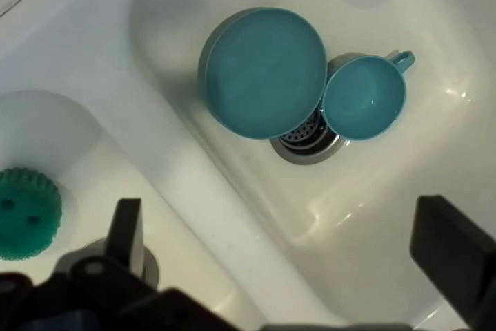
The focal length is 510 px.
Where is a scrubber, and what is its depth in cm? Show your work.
Position in the image: (14, 215)
Endpoints: (4, 260), (23, 167)
Span in pixels = sqrt((23 - 4)**2 + (260 - 167)**2) = 95 px
Real span ~ 10.5 cm
Distance from the camera = focal length * real span / span in pixels = 510 * 10.5 / 95 = 56.4 cm
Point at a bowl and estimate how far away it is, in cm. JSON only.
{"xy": [265, 73], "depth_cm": 57.4}
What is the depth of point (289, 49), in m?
0.568
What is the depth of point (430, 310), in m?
0.508
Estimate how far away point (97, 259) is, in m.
0.117
